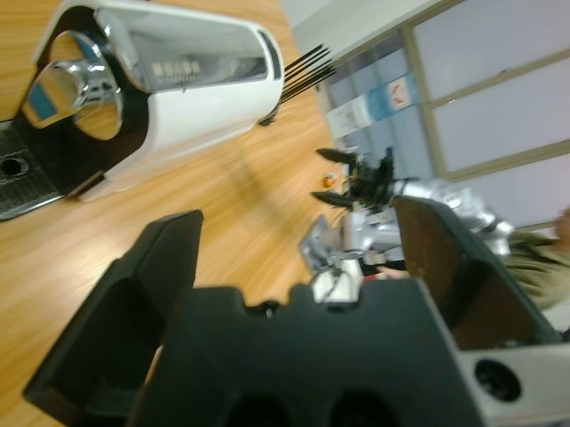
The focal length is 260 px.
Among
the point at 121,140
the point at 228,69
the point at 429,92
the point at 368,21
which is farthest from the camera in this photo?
the point at 429,92

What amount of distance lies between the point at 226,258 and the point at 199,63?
1.073 ft

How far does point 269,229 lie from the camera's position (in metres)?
0.59

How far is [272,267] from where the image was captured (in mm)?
574

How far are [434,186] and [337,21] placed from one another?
2.14 metres

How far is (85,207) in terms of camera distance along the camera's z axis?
0.30 meters

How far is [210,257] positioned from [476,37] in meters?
2.50

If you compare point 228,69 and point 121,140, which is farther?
point 228,69

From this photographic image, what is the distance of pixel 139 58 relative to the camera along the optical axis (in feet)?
0.52

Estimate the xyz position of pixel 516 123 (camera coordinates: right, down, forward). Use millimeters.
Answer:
(1724, -822, 1991)

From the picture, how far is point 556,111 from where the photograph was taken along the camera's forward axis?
1.86 metres

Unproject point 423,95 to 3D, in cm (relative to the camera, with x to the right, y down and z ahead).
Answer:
(107.8, -109.6, 214.1)

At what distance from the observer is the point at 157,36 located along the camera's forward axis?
0.547 feet

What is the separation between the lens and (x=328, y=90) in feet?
7.89

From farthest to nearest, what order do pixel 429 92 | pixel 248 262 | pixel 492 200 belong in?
1. pixel 492 200
2. pixel 429 92
3. pixel 248 262

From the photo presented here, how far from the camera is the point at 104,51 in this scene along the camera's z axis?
0.514ft

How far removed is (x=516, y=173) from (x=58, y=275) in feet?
9.34

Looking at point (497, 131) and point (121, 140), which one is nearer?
point (121, 140)

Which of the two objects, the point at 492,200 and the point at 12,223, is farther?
the point at 492,200

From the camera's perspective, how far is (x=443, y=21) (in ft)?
6.22

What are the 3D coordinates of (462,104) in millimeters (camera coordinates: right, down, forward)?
(1357, -995, 2074)

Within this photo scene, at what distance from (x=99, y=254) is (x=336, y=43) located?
2399mm

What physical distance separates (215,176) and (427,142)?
7.671 ft
